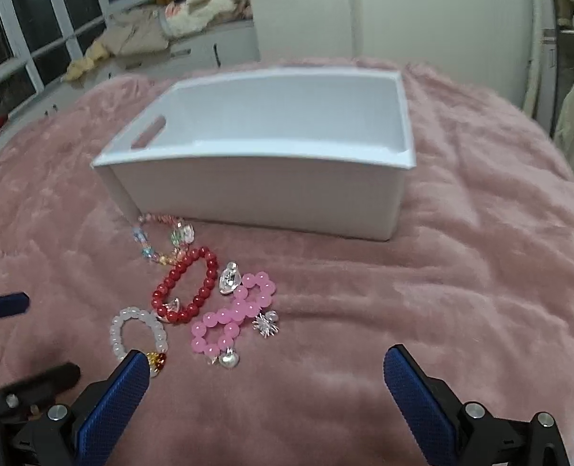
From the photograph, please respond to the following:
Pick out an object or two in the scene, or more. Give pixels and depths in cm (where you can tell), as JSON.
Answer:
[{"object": "white bracelet", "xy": [135, 335]}, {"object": "pink bracelet", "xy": [235, 319]}, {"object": "box", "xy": [268, 173], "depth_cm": 21.9}]

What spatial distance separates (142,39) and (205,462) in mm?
1857

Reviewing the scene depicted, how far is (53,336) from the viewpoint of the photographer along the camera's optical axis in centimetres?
20.3

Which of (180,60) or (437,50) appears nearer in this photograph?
(437,50)

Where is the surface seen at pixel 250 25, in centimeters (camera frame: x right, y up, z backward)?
(-16.2, 107.5, -120.8)

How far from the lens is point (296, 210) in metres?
0.248

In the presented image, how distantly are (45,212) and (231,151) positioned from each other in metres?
0.334

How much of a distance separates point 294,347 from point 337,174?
0.125m

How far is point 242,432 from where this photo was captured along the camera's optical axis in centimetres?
15.1

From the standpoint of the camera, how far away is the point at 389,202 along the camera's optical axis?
213 mm

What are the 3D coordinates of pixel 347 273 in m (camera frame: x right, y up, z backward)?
(0.048, -0.031, -0.226)

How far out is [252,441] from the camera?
0.482 feet

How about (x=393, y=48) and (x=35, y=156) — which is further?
(x=393, y=48)

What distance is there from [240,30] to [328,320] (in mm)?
1546

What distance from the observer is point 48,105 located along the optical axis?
1.295 meters

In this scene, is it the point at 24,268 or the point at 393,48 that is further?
the point at 393,48

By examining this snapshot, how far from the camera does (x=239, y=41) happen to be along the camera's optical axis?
1284mm

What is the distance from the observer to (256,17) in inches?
36.68
